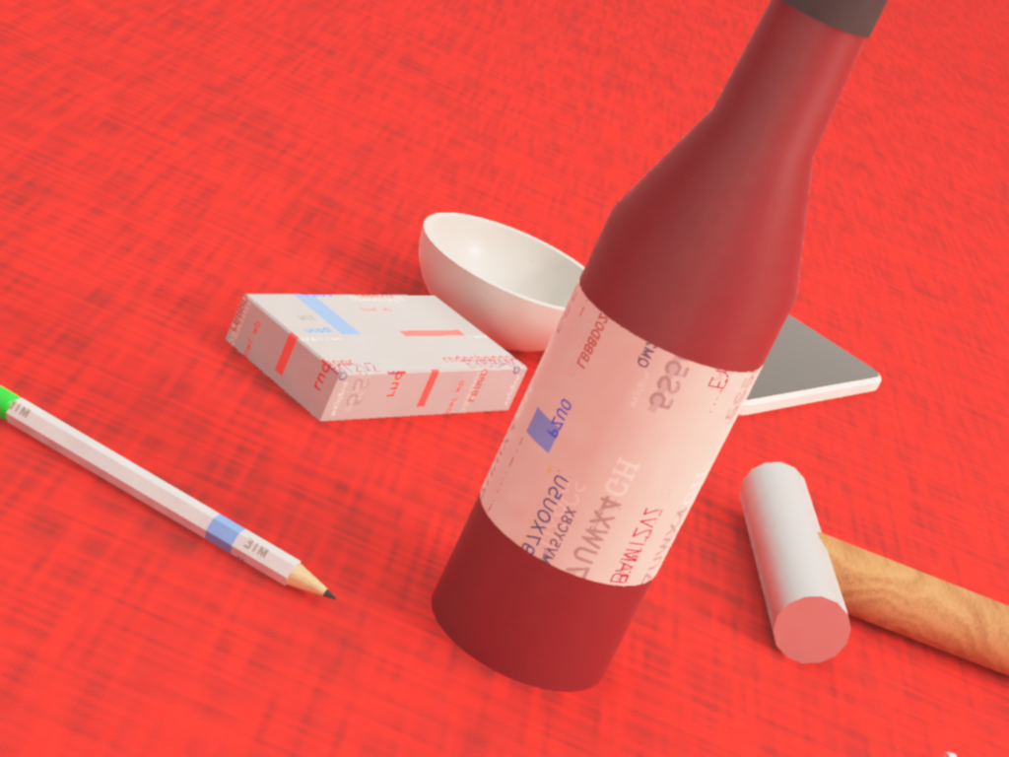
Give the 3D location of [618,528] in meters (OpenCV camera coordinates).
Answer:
(0.033, 0.044, 0.585)

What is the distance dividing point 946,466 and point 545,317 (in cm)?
24.6

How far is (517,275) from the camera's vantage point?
896 millimetres

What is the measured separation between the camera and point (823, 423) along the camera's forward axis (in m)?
0.939

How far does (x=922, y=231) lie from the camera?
140.3 centimetres

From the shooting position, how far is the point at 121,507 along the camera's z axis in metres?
0.600

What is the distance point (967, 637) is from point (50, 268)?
365mm

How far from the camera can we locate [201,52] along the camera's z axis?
106.4cm

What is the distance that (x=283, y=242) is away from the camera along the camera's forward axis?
2.815 feet

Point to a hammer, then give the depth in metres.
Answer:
(861, 578), 0.735 metres

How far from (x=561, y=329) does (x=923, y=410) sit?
0.479 m

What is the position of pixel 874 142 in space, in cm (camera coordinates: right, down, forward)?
(30.2, -19.2, 162.8)

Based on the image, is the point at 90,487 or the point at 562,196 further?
the point at 562,196

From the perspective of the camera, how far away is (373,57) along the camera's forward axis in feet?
3.955

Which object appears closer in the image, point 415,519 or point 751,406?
point 415,519

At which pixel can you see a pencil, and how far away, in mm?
(158, 494), 603 mm

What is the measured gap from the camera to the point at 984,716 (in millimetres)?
720

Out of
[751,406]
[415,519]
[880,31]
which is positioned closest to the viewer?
[415,519]

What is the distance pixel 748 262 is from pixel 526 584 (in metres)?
0.118
